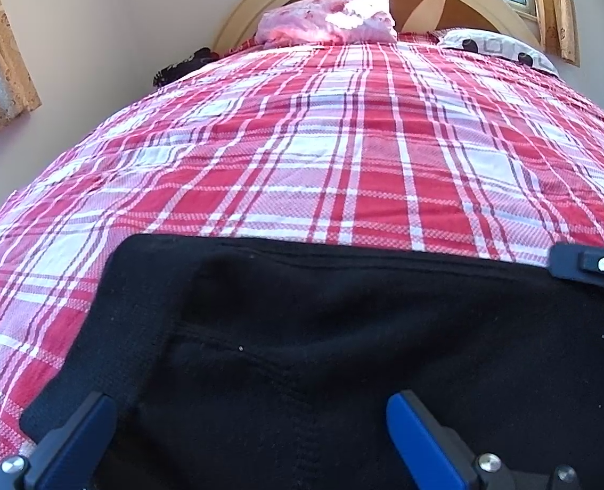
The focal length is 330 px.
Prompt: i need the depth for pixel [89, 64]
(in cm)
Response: about 122.8 cm

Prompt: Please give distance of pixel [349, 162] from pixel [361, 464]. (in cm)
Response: about 22.0 cm

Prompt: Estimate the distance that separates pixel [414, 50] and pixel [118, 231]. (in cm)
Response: about 111.9 cm

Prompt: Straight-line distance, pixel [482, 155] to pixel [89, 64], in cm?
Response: about 177.1 cm

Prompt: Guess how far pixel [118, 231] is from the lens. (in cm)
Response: about 20.6 cm

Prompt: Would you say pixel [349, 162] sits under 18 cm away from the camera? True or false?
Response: false

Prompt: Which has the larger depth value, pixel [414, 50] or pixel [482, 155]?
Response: pixel [414, 50]

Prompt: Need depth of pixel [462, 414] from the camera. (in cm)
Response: about 9.5 cm

